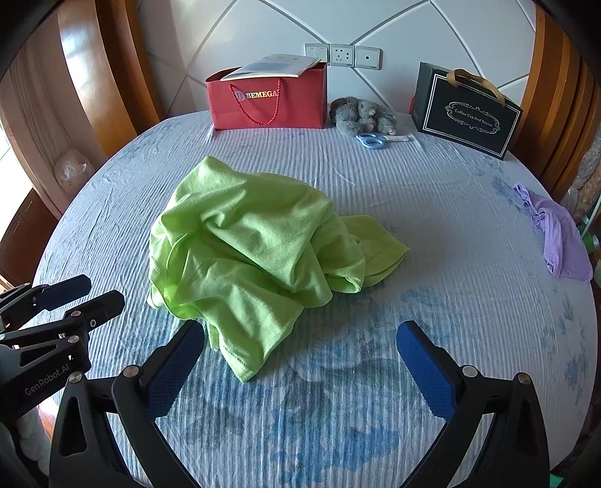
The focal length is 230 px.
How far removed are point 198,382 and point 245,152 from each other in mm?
413

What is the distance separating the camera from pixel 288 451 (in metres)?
0.17

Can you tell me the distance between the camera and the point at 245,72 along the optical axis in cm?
33.7

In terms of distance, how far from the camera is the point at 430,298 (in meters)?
0.24

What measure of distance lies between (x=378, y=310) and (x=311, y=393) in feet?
0.38

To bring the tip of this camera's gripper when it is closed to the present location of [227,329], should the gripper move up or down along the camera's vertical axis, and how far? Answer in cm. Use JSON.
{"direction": "down", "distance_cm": 3.6}

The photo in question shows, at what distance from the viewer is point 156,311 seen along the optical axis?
0.25 meters

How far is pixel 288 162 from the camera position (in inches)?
15.62

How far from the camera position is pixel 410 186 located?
34.9 cm

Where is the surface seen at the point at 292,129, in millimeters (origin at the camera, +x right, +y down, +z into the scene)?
(-13, -286, 473)

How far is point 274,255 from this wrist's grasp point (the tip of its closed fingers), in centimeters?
8.9

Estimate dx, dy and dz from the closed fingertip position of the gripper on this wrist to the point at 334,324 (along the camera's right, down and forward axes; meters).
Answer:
(0.037, 0.038, 0.108)

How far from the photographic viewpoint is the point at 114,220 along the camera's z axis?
361 mm

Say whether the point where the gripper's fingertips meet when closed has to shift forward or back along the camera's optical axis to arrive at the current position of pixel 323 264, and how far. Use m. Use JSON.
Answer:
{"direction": "forward", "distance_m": 0.091}

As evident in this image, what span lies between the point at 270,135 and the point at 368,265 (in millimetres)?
371

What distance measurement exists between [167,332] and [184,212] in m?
0.15

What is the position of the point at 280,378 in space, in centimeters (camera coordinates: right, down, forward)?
(-1.9, 12.5, 20.9)

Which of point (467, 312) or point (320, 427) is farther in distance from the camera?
point (467, 312)

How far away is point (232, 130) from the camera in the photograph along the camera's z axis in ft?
1.63

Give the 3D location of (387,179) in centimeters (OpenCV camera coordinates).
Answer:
(15.1, -12.9, 36.1)

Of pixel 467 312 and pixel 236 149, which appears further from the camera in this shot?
pixel 236 149

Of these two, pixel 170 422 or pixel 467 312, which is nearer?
pixel 170 422

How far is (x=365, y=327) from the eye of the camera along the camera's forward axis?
233 millimetres

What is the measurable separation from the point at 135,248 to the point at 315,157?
35.6 centimetres

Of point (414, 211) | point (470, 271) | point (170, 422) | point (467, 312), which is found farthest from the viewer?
point (414, 211)

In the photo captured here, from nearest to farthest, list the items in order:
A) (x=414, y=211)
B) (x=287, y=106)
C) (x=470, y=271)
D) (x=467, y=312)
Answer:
(x=467, y=312), (x=470, y=271), (x=414, y=211), (x=287, y=106)

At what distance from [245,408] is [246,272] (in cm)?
14.1
